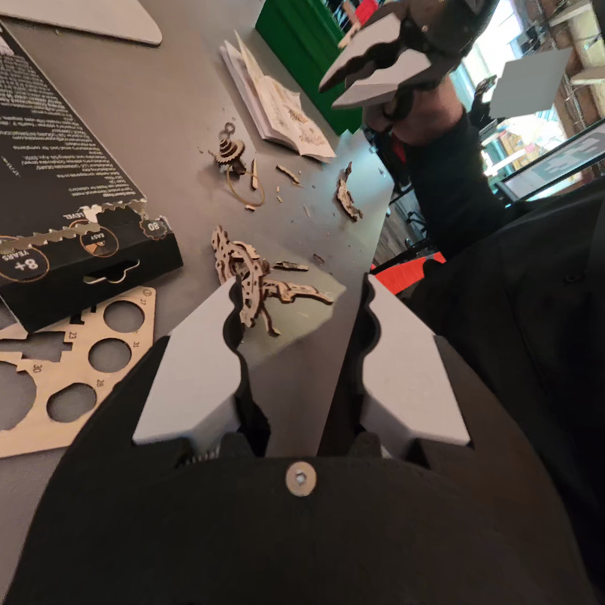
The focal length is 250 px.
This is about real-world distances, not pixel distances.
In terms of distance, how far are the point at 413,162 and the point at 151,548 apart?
0.471 metres

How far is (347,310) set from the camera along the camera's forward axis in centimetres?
34.2

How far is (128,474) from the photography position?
53mm

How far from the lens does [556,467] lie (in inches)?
7.39

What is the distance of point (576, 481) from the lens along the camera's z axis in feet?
0.592

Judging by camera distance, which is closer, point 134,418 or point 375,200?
point 134,418

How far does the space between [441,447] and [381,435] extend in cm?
1.5

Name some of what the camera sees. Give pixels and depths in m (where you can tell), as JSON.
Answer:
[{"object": "grey table", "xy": [183, 108], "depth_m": 0.272}, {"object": "torn black box", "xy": [65, 164], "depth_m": 0.144}, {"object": "punched-out wooden sheet", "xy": [82, 360], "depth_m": 0.134}, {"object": "half-built wooden model", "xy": [252, 281], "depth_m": 0.189}, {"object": "rubber band", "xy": [245, 193]}, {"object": "green box", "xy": [304, 49], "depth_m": 0.515}]

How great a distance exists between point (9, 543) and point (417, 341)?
6.95 inches

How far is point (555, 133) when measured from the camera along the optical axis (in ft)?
14.791

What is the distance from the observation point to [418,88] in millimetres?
252

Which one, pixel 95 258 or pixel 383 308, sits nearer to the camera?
pixel 383 308

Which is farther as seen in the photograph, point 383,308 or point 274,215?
point 274,215

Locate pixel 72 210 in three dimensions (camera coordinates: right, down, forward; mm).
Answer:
(-123, -50, 136)

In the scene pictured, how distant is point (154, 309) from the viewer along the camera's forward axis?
0.173m

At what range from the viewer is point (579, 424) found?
182 millimetres

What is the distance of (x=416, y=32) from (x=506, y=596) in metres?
0.385

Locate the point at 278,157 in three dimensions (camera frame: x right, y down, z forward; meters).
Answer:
(-0.036, -0.215, 0.375)
